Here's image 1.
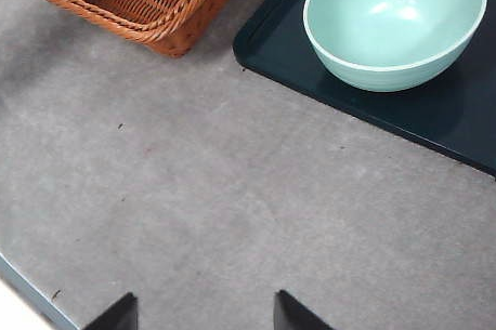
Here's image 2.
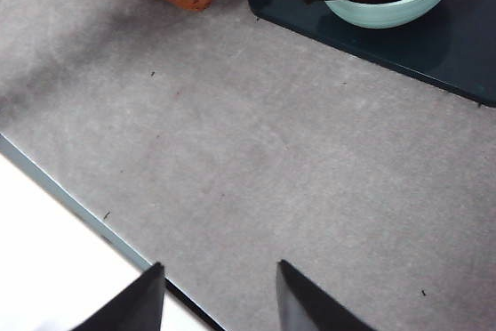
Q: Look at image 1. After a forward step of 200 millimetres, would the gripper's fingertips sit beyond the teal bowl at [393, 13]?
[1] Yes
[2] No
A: 2
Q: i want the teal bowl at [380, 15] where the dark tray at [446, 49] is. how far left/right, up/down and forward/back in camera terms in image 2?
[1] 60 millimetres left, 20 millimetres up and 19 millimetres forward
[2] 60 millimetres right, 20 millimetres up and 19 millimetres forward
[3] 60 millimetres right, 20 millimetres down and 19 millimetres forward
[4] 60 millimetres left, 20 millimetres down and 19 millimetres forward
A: 3
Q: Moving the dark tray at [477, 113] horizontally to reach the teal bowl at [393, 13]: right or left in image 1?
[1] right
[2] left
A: 2
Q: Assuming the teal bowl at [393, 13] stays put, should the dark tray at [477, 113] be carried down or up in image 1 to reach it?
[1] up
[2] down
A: 1
